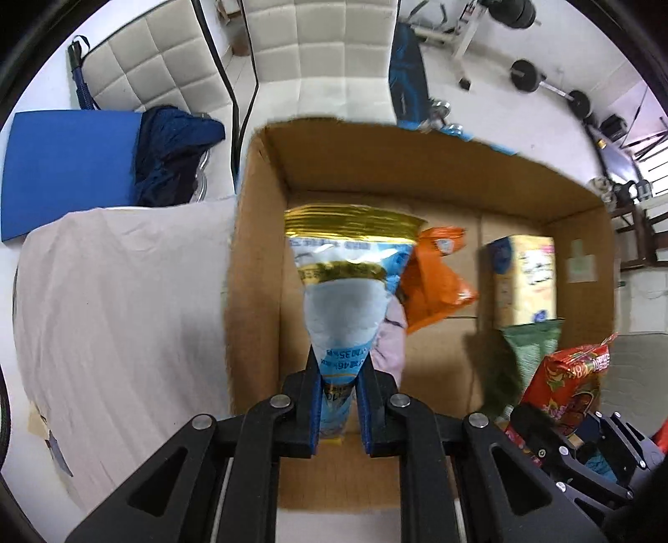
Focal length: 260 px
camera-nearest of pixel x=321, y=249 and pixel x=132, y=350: pixel x=321, y=249
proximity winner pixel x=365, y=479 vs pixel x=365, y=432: pixel x=365, y=432
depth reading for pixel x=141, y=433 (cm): 21.6
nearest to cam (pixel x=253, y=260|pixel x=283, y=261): pixel x=253, y=260
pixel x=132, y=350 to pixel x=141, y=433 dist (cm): 11.8
